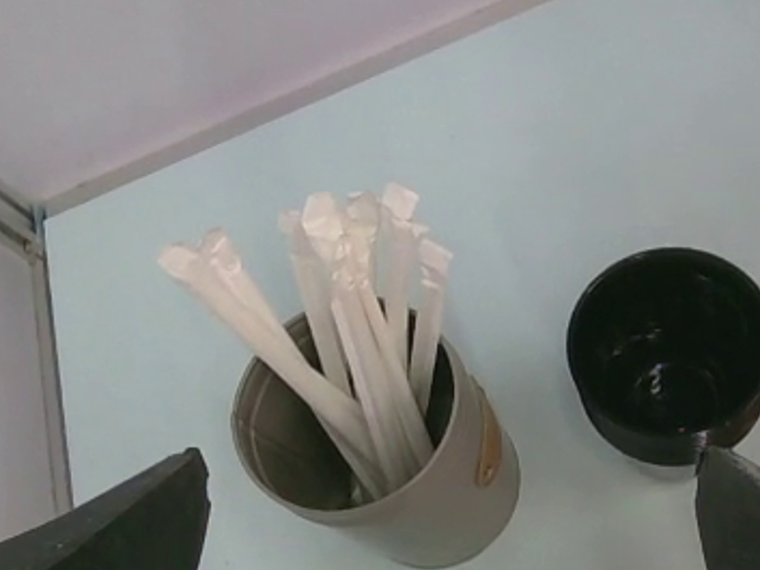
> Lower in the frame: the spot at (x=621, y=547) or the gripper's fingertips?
the spot at (x=621, y=547)
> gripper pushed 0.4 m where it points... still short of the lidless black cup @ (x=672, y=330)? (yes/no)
no
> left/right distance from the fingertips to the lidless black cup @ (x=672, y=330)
11.1 cm to the right
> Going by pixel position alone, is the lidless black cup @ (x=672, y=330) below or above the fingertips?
above
